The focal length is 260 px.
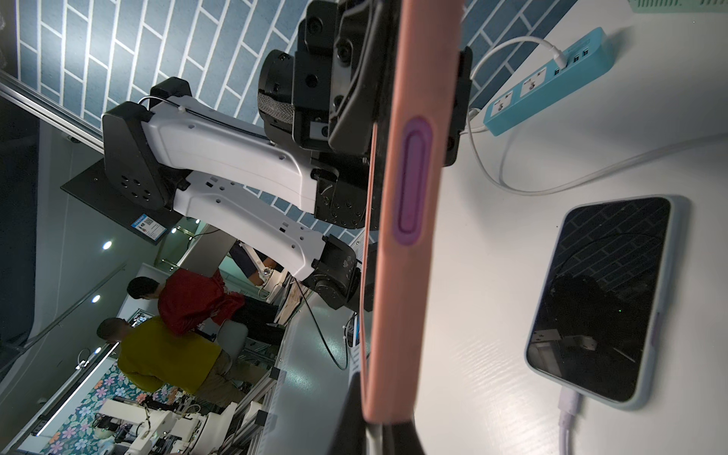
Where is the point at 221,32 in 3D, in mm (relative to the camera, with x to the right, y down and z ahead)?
(-281, -365, 496)

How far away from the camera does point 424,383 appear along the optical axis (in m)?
0.294

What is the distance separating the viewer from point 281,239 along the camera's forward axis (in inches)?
15.14

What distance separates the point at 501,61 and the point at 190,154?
1.872 feet

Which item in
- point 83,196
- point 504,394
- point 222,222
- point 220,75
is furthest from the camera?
point 83,196

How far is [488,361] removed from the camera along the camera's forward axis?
24.6cm

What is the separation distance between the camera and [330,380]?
0.470 meters

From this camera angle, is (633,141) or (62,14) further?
(62,14)

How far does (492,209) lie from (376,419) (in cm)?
34.0

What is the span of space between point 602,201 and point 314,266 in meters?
0.345

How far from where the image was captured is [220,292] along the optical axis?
2.093 meters

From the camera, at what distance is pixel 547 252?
253 millimetres

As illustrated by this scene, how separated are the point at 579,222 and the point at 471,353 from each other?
6.18 inches

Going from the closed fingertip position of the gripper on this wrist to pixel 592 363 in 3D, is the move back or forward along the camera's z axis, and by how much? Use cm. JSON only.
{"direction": "forward", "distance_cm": 8.5}

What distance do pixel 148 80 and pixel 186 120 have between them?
0.409 metres

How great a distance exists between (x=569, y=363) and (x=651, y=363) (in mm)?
43

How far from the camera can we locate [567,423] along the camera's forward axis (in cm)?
17.8

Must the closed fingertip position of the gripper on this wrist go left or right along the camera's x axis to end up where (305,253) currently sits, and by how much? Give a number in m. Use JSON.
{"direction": "left", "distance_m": 0.093}

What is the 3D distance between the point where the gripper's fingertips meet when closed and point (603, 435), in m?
0.179

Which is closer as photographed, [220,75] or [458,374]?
[458,374]

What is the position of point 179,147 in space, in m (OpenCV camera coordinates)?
(-0.215, -0.093, 0.296)

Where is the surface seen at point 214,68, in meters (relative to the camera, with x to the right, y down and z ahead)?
(-0.315, -0.319, 0.529)

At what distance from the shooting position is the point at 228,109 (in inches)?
22.51

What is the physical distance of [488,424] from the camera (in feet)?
0.718

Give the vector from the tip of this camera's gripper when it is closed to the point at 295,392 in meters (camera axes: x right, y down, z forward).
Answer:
(-0.158, 0.279, 0.472)

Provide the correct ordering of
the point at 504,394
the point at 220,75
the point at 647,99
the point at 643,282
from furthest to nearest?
the point at 220,75
the point at 647,99
the point at 504,394
the point at 643,282

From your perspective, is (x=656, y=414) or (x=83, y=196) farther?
(x=83, y=196)
